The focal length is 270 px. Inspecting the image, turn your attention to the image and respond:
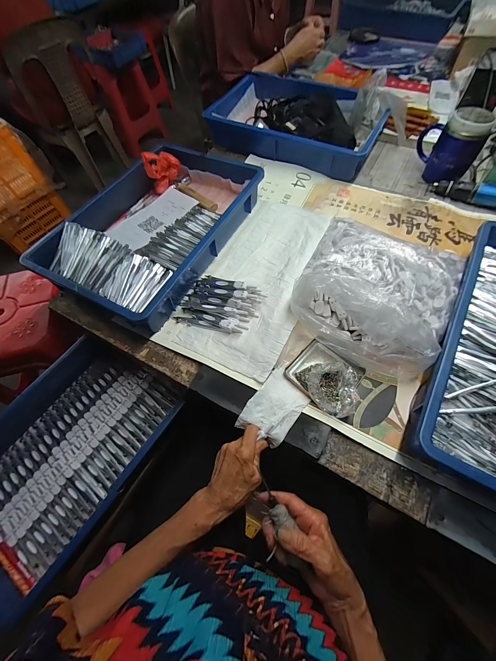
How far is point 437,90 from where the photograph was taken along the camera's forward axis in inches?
36.10

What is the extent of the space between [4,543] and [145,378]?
1.229ft

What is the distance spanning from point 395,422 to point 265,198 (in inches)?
21.97

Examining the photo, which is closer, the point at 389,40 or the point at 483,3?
the point at 483,3

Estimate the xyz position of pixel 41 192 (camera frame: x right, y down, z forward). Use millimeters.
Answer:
(-1093, -732, 1431)

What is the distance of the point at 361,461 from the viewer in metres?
0.371

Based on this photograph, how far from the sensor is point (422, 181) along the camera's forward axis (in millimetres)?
669

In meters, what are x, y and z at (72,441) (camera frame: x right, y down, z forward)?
(-0.366, 0.231, 0.562)

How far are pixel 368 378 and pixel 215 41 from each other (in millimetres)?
1224

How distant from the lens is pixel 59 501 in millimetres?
525

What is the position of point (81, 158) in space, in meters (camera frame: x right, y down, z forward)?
(-0.988, -1.018, 1.603)

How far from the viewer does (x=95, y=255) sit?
50.9 centimetres

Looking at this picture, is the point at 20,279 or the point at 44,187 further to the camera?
the point at 44,187

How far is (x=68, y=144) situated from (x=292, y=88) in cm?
139.1

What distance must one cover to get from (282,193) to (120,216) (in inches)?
15.54

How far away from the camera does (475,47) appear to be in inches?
35.20

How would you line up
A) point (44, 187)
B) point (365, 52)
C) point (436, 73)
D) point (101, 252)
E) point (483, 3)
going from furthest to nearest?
point (44, 187), point (365, 52), point (436, 73), point (483, 3), point (101, 252)

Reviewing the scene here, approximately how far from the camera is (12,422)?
1.871 ft

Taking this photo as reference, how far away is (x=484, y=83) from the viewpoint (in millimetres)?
767

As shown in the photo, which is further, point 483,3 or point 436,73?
point 436,73

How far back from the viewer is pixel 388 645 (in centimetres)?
75.9

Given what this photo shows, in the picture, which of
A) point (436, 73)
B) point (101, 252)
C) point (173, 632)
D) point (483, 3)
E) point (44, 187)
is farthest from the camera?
point (44, 187)

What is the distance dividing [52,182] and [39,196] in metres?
0.107
